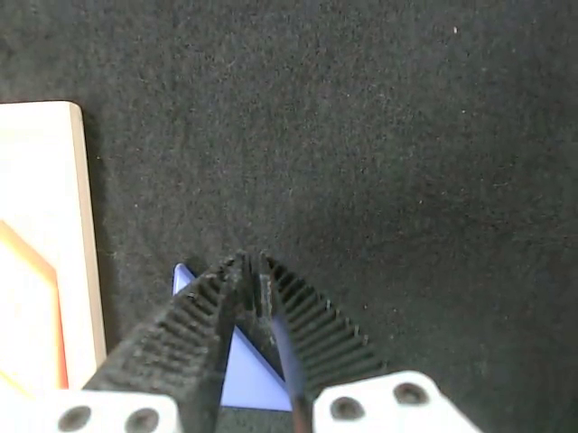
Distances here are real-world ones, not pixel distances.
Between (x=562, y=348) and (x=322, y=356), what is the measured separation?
0.388 feet

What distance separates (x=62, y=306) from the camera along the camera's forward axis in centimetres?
14.9

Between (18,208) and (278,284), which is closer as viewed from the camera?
(278,284)

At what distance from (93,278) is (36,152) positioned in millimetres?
49

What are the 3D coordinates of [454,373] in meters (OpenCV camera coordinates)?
(0.064, 0.062, 0.155)

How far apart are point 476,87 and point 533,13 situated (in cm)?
3.3

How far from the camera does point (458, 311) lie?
0.503 feet

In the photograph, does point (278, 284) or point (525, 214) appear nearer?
point (278, 284)

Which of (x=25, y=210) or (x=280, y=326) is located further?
(x=25, y=210)

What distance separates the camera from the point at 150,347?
90 mm

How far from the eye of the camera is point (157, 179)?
15.0cm

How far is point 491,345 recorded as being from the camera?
0.506 ft

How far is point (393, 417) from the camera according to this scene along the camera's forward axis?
0.073m

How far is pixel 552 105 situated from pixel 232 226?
0.124 m

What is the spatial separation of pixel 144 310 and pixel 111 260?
0.073 ft

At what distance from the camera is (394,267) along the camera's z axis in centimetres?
15.2

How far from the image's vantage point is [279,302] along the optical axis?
10.7 centimetres

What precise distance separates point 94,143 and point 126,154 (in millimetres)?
12

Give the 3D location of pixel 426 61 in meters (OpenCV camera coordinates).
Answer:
(0.051, -0.053, 0.148)

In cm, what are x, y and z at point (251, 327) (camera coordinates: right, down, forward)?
(-1.2, 4.3, 15.3)

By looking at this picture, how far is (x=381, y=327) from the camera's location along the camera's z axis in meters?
0.153
